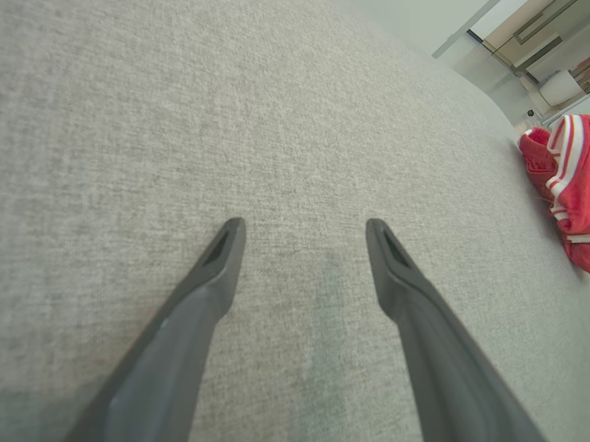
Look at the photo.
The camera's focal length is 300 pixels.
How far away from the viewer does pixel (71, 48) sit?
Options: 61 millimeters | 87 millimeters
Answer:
87 millimeters
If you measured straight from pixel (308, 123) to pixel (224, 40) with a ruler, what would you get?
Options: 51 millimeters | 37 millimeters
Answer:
51 millimeters
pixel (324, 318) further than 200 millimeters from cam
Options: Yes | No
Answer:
No
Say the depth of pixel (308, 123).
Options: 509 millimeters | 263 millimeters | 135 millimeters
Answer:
135 millimeters
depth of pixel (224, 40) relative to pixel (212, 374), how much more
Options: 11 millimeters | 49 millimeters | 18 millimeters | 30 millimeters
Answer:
49 millimeters
